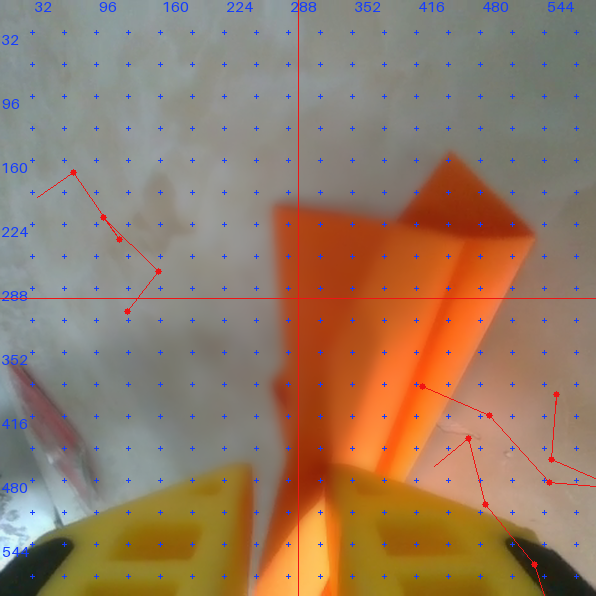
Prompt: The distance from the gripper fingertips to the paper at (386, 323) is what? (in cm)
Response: 3.9

